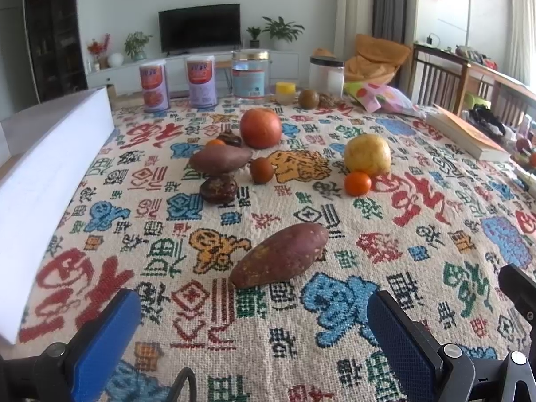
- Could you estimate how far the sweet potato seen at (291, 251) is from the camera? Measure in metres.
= 0.210
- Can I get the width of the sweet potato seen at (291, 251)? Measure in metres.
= 0.037
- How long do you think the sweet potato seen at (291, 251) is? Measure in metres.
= 0.089
